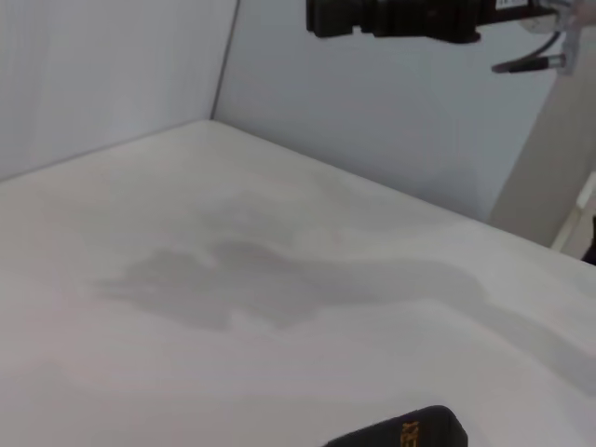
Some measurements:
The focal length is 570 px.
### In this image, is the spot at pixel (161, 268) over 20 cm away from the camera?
yes

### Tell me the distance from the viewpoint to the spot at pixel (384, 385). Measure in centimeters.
43.8 cm

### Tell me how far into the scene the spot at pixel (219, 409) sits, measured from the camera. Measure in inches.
14.2 in

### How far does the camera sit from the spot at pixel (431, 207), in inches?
32.3 in

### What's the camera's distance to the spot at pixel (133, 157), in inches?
26.8 in

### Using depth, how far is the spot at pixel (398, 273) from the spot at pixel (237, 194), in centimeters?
20.5 cm

